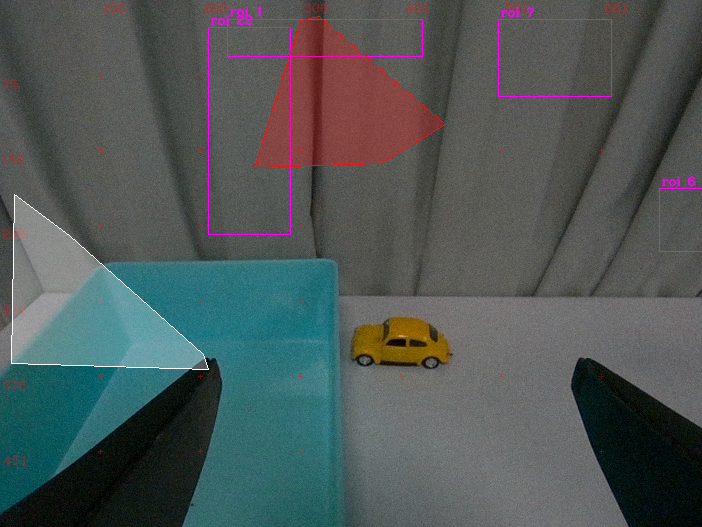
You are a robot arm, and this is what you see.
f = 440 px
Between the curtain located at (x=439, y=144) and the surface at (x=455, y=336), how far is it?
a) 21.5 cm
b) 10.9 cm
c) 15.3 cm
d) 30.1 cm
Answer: a
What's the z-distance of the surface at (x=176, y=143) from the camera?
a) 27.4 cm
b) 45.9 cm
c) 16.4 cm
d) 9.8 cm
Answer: b
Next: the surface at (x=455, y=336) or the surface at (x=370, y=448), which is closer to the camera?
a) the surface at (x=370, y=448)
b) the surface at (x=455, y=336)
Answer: a
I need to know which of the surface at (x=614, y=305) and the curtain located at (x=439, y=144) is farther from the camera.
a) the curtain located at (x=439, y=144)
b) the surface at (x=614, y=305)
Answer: b
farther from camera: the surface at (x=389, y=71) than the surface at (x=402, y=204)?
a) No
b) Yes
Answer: a
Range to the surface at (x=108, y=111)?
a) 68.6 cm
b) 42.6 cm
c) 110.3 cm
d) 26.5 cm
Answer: b
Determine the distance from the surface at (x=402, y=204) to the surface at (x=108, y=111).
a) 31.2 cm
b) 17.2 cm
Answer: a
